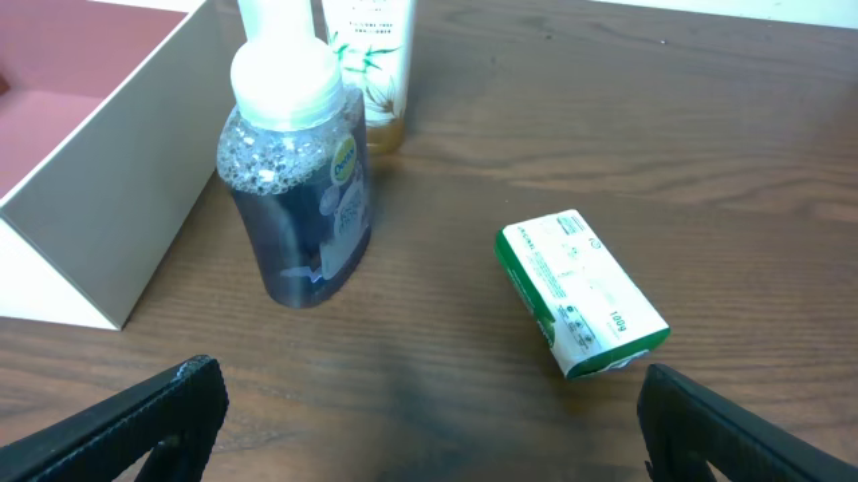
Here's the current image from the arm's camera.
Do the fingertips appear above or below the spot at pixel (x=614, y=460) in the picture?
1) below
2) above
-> 2)
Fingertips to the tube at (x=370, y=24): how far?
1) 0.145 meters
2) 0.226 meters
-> 2)
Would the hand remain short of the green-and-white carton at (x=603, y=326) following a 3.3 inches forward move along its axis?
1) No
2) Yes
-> 2)
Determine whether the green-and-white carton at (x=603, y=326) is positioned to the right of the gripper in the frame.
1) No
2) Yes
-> 2)
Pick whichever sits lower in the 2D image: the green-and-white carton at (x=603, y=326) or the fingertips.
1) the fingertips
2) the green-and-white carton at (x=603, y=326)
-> 1)
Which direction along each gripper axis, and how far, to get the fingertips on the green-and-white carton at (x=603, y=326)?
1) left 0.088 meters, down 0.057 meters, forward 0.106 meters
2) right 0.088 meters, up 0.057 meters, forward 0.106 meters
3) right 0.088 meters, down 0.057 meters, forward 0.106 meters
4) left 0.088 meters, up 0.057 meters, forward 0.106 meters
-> 3)
